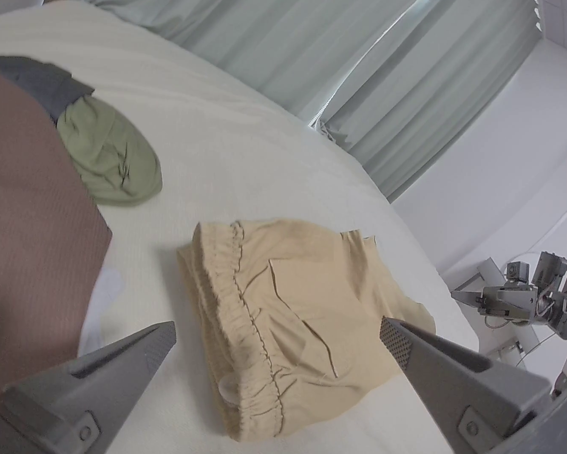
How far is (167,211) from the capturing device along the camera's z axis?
206mm

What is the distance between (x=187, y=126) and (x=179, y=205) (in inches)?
7.30

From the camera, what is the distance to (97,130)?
0.15m

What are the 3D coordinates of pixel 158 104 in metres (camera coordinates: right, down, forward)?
(-0.212, -0.207, 0.308)

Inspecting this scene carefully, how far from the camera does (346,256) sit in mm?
338

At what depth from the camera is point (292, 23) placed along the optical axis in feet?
2.62

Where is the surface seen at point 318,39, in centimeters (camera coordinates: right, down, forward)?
(18.6, -94.2, 88.8)

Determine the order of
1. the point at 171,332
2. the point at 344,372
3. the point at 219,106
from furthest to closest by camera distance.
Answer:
the point at 219,106, the point at 344,372, the point at 171,332

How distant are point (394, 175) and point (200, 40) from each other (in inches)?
71.76

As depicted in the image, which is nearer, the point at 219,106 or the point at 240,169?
the point at 240,169

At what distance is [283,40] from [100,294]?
1.21 metres

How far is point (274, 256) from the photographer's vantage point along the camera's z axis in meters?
0.21

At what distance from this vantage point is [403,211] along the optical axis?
2044mm

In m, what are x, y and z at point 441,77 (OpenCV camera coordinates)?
(1.157, -1.054, 1.176)

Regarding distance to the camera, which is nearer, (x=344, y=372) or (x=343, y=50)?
(x=344, y=372)

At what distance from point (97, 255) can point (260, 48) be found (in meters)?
1.15

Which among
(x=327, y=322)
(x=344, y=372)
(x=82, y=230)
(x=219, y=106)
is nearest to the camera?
(x=82, y=230)

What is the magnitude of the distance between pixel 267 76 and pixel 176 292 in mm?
1174

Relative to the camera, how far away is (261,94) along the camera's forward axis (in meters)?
1.02

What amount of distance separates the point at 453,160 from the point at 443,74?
854 millimetres

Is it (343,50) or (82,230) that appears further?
(343,50)

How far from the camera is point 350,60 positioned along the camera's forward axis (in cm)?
100.8

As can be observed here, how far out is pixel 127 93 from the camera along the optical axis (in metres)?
0.27
